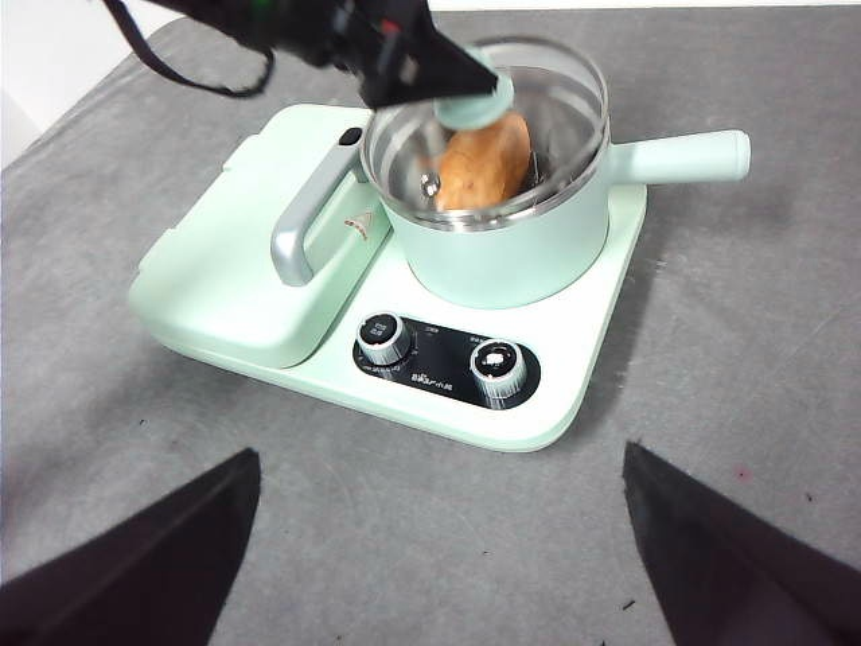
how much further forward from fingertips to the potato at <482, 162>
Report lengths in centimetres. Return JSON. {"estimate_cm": 29.6}
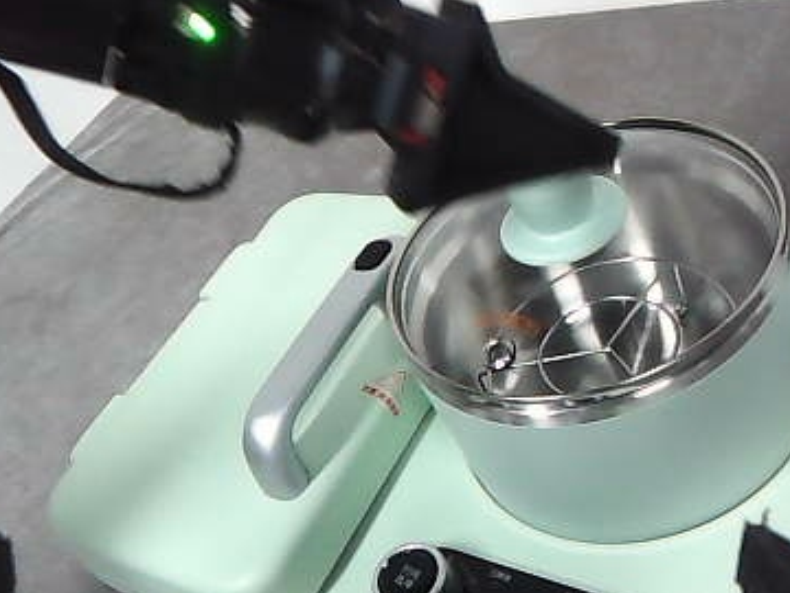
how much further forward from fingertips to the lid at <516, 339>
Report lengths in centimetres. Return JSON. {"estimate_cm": 25.8}
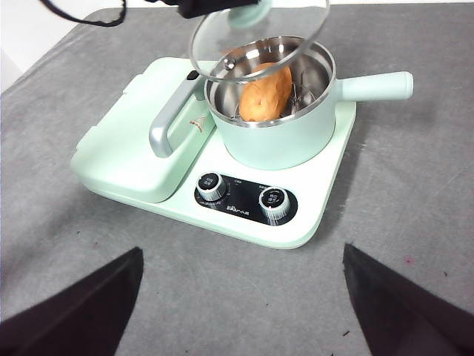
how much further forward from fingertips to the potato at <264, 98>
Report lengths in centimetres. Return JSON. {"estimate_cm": 29.0}
